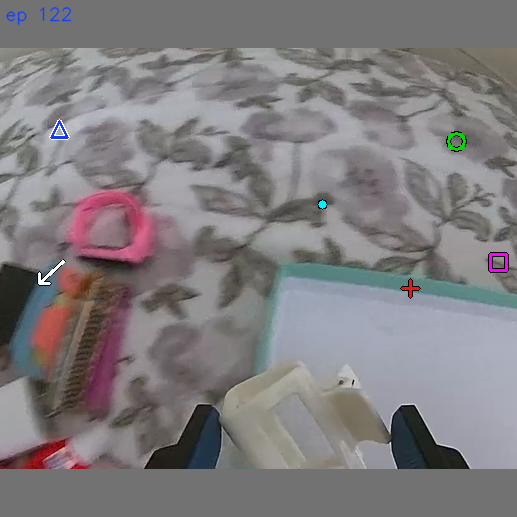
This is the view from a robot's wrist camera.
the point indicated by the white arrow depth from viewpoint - 21.2 centimeters.
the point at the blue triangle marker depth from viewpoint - 31.6 centimeters.
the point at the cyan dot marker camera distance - 26.4 centimeters.
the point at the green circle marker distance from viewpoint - 29.5 centimeters.
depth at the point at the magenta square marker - 24.1 centimeters.
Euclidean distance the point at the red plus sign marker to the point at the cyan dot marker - 8.8 centimeters.
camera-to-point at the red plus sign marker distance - 21.0 centimeters.
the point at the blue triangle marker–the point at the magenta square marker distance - 39.2 centimeters.
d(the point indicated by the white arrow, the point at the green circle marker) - 33.9 centimeters.
